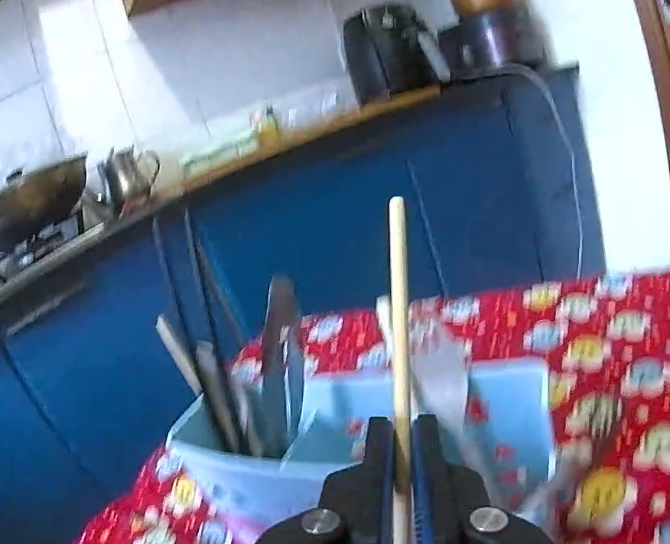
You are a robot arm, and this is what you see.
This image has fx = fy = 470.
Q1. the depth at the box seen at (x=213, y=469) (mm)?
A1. Maybe 211 mm.

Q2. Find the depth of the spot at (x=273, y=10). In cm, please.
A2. Somewhere near 129.2 cm.

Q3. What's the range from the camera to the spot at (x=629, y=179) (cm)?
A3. 128.4 cm.

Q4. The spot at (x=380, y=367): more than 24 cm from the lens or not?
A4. yep

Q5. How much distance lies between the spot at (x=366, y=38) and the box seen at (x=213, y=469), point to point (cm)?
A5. Close to 120.6 cm.

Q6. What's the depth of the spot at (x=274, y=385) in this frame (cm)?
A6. Depth: 21.7 cm.

